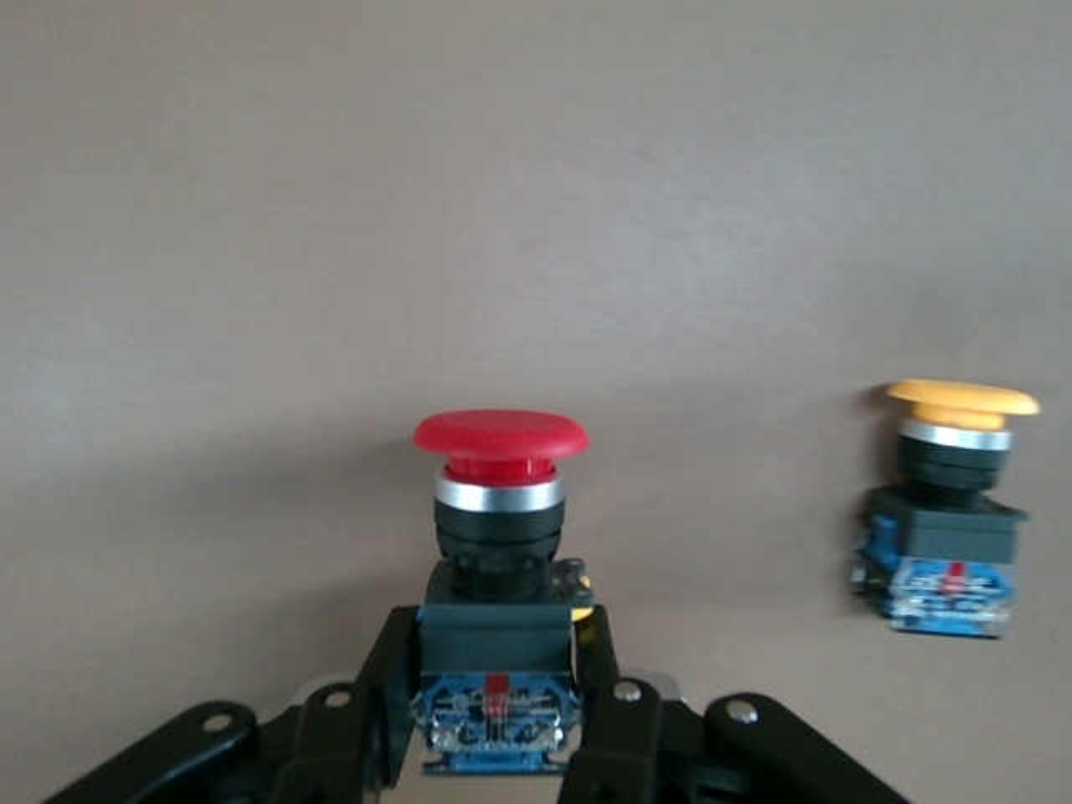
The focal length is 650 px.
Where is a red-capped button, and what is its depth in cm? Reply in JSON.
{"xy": [493, 448], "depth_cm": 13.4}
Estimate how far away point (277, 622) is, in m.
0.228
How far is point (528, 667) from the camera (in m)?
0.136
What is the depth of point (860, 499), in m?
0.220
